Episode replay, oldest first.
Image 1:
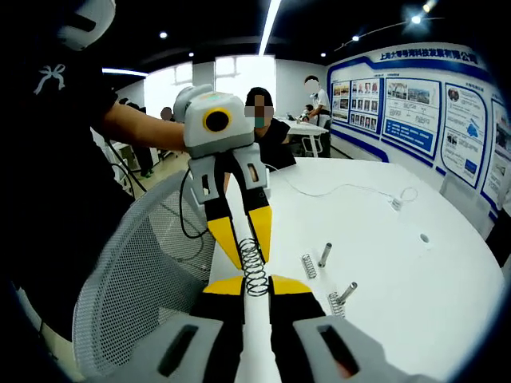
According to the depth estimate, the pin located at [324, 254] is 28.1 centimetres from the camera.
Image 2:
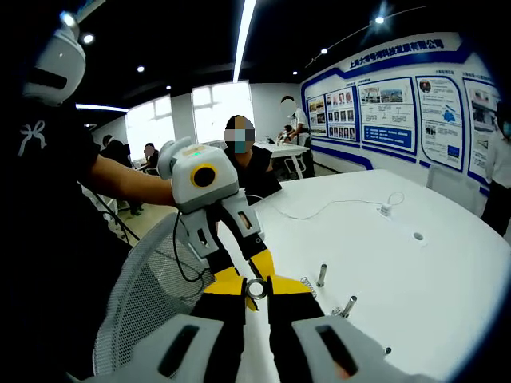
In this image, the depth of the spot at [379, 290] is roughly 24.0 centimetres.
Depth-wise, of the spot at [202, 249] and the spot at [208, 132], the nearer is the spot at [202, 249].
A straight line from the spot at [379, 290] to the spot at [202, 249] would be 34.5 centimetres long.
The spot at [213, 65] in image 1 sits 347.0 centimetres from the camera.
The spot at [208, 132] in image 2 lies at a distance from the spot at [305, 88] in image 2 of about 300.8 centimetres.
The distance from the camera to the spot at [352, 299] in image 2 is 19.5 centimetres.
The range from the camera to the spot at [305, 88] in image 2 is 390.2 centimetres.
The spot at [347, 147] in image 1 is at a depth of 343.6 centimetres.
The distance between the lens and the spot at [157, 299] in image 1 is 20.4 centimetres.
